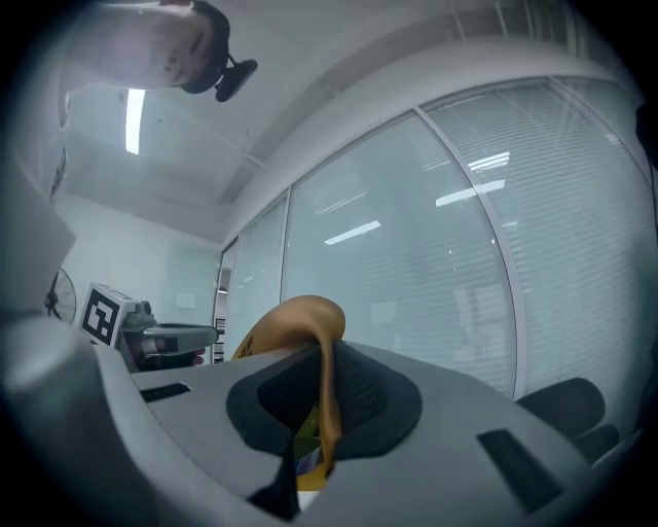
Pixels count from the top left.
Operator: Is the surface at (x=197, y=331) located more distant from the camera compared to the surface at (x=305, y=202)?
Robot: nope
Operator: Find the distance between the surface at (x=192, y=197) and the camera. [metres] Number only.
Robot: 2.10
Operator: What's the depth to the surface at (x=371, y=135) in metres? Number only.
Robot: 0.79
